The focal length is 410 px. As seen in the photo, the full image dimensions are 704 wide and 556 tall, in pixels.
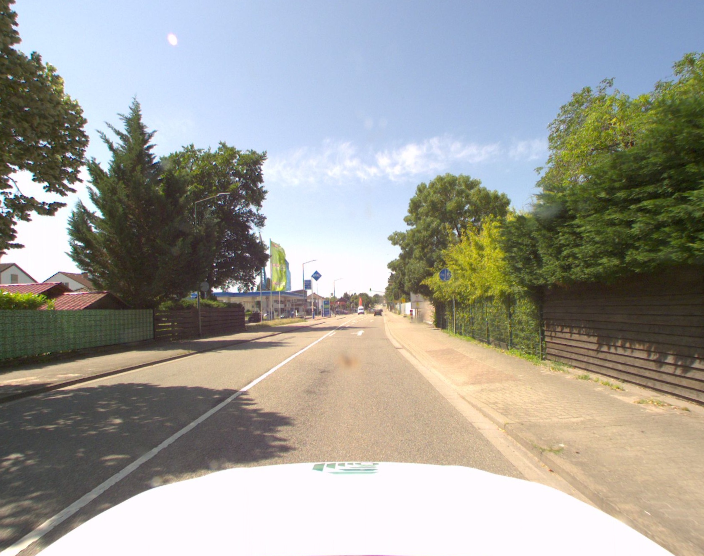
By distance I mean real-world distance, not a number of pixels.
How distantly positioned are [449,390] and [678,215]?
439cm

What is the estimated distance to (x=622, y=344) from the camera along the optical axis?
714 cm

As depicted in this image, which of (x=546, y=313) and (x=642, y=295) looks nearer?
(x=642, y=295)

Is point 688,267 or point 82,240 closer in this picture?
point 688,267

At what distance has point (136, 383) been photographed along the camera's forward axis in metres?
9.18

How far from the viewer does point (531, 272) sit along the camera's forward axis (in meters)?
9.40

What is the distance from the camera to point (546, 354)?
33.7 feet

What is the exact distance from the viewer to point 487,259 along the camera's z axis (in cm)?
1476

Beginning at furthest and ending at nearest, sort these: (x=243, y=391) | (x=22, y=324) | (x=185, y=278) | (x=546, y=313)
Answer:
(x=185, y=278)
(x=22, y=324)
(x=546, y=313)
(x=243, y=391)

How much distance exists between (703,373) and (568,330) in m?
3.60

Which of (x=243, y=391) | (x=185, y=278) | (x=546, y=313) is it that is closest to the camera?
(x=243, y=391)

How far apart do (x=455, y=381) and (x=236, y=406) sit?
14.8 feet

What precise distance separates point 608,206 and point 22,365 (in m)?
15.3

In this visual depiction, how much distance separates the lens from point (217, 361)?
1297 cm

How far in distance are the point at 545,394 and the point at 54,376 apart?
37.2 feet

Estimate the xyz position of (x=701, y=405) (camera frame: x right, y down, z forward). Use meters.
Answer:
(4.53, 1.65, 5.35)

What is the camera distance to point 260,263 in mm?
38190

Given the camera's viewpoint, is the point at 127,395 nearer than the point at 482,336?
Yes

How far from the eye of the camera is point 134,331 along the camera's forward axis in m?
17.9

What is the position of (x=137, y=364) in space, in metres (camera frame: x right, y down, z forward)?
(-6.61, 2.63, 12.14)

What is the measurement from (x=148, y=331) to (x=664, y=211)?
19815mm

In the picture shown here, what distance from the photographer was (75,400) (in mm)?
7461

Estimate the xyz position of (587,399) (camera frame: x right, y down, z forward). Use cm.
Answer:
(345, 178, 600)
